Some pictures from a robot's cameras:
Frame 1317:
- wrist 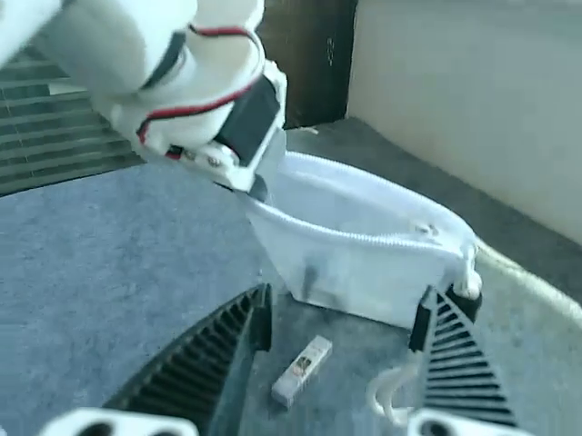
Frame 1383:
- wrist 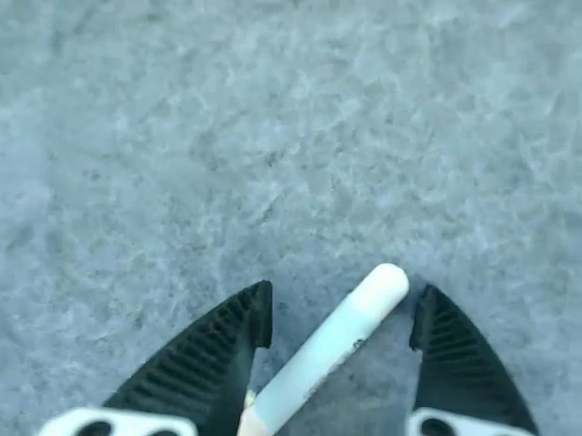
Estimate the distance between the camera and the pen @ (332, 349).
approximately 11.6 cm
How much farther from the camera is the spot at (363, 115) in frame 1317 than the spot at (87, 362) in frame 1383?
58.9 cm
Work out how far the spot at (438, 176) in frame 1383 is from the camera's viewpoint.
approximately 10.8 cm
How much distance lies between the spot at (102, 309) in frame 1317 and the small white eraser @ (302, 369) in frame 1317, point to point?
approximately 19.7 cm
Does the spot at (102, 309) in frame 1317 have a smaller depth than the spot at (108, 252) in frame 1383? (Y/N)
N
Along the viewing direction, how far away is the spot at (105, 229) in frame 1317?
approximately 47.3 cm
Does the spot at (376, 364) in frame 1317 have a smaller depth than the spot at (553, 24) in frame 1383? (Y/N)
N
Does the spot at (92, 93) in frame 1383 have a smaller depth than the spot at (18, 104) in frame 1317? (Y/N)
Y
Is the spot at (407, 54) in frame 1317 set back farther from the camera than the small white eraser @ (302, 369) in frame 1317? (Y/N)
Y
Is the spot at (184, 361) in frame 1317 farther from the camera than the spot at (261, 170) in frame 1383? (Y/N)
N
